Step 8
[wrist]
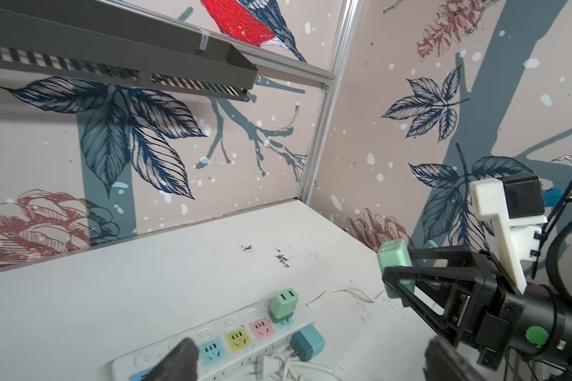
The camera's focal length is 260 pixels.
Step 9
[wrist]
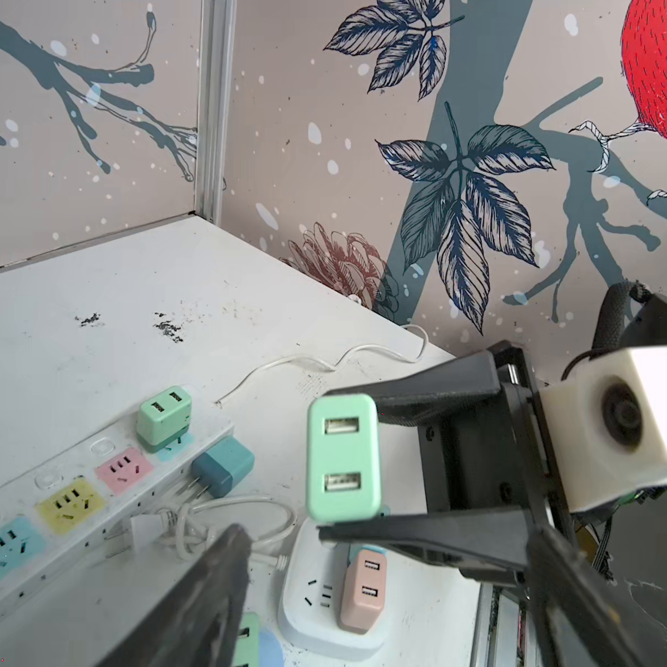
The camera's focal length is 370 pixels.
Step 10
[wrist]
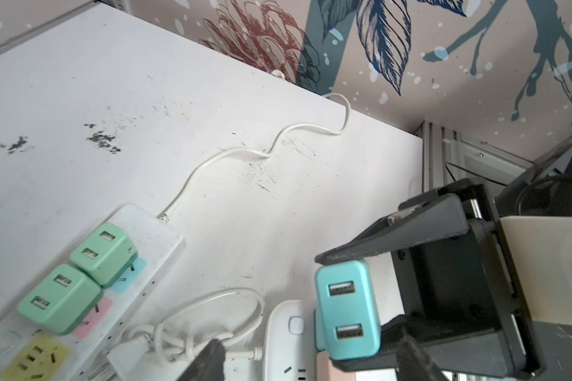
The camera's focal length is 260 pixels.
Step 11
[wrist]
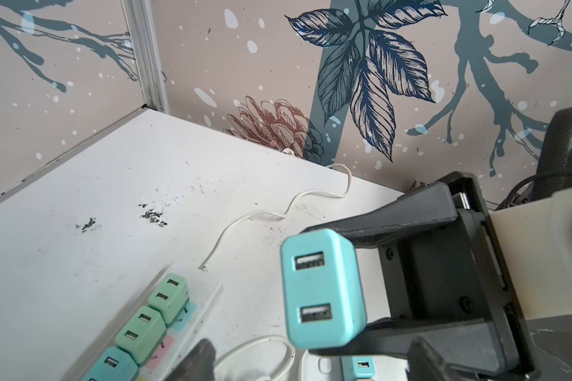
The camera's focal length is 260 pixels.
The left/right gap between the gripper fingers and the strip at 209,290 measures 0.133 metres left.
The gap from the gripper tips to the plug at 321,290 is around 0.020 metres.
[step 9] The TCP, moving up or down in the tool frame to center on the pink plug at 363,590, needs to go 0.210 metres down.
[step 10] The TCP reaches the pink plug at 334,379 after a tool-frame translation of 0.022 metres right, 0.138 metres down and 0.072 metres forward.
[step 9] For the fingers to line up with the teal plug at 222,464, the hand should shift 0.160 metres left.
